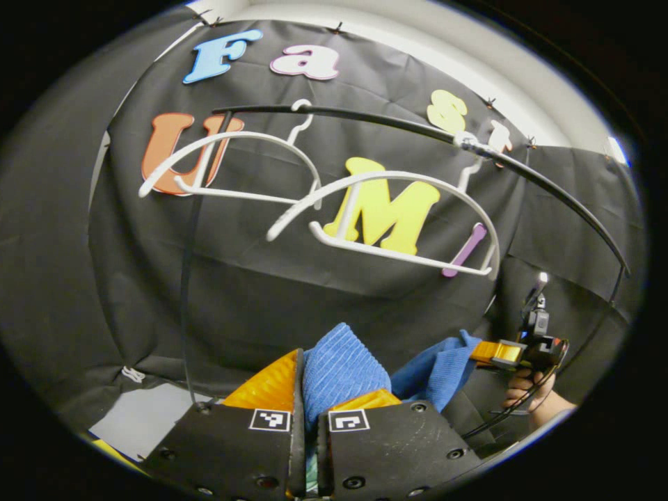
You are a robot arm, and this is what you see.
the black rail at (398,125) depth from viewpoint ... 227 millimetres
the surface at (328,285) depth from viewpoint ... 666 millimetres
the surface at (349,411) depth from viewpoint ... 62 millimetres
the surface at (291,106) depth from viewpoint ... 262 millimetres
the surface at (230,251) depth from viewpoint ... 563 millimetres
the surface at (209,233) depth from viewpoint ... 532 millimetres
